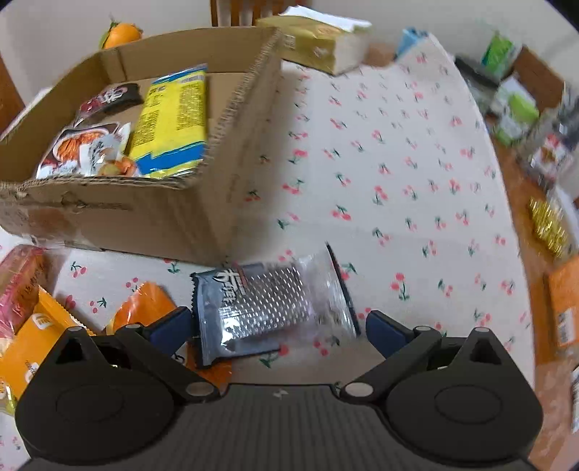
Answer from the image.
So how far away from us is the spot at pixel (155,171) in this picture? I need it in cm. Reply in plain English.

In camera coordinates, the spot at pixel (155,171) has a depth of 16.7 cm.

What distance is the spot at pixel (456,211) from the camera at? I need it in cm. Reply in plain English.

The camera is separated from the spot at pixel (456,211) by 19.7 cm.

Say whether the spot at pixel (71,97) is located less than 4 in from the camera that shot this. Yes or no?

No

